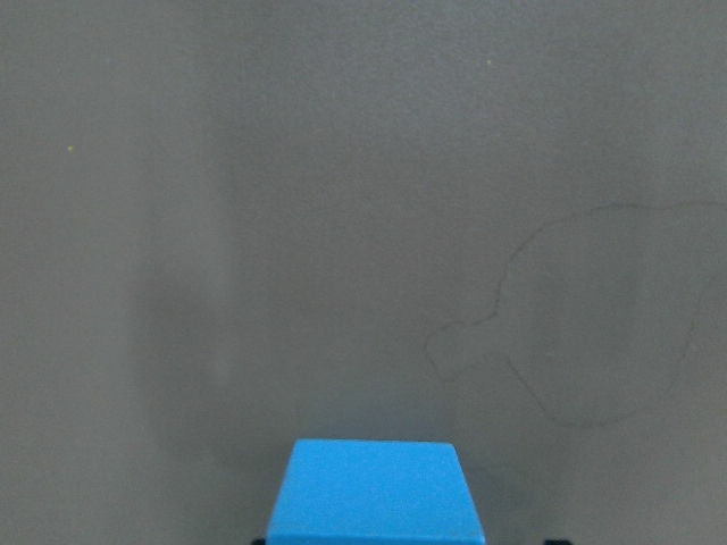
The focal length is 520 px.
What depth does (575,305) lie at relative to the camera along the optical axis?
16.4 centimetres

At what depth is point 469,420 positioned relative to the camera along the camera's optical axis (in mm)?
169

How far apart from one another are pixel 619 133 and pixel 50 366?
192 mm

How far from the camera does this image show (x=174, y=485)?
0.566 feet

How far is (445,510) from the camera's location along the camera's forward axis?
0.129 meters

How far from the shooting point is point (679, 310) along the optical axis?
0.164 metres

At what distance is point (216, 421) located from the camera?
0.170 m

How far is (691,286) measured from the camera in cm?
16.3

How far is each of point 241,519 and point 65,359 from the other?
0.077 metres

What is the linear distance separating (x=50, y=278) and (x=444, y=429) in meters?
0.134

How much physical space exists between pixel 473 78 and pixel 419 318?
2.93 inches

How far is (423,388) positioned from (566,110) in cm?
9.6

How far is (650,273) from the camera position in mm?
163

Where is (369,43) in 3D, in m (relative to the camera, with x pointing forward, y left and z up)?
(0.155, -0.002, 0.067)

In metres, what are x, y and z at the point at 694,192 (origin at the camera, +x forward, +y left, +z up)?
(0.160, -0.101, 0.024)

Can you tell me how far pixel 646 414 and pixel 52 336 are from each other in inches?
7.56

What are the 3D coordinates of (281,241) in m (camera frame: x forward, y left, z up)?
(0.163, 0.026, 0.009)

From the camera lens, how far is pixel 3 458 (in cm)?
17.2
